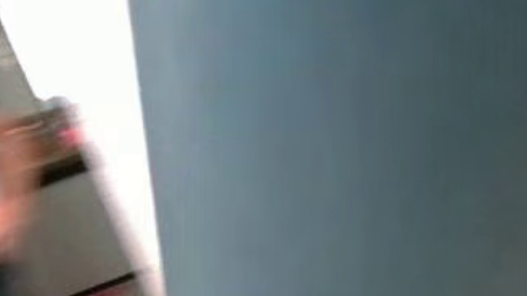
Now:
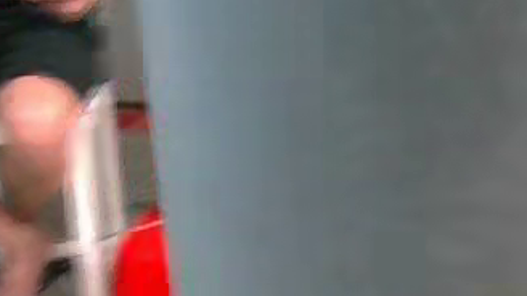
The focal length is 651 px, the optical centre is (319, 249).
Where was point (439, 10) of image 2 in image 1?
out of view
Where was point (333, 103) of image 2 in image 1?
out of view
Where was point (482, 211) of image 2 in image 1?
out of view
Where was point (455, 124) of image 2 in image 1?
out of view
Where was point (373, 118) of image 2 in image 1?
out of view
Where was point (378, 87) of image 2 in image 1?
out of view
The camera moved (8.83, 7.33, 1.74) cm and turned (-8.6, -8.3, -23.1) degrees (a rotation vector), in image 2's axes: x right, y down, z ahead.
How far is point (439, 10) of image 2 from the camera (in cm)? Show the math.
Match in image 1: out of view, so can't triangulate
Depth ≈ 4.0 cm
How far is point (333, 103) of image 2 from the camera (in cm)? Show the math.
Match in image 1: out of view, so can't triangulate
Depth ≈ 4.3 cm
